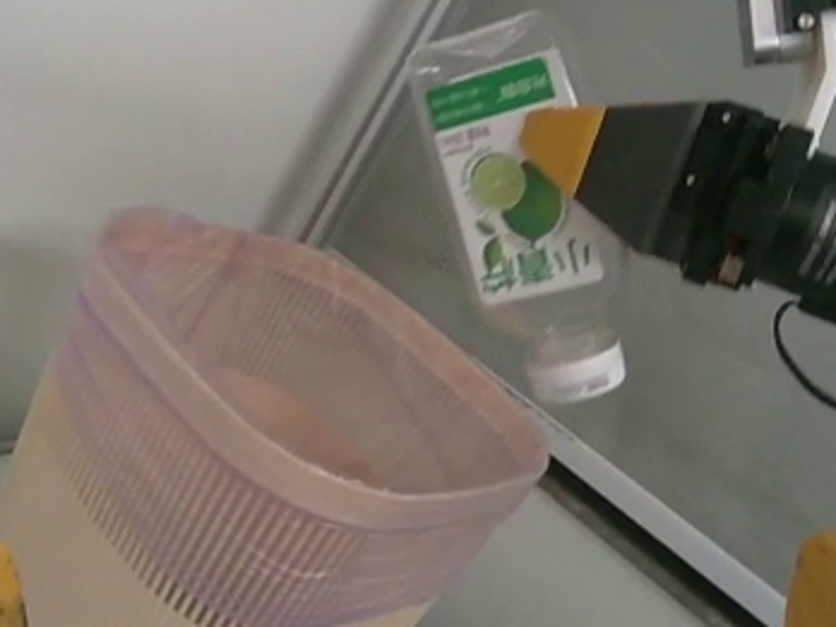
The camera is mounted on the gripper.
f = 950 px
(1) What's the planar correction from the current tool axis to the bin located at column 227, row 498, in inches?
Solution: It's 2.9 inches to the left and 8.2 inches down in the gripper's frame.
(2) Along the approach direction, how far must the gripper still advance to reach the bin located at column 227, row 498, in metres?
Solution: That'd be 0.250 metres.
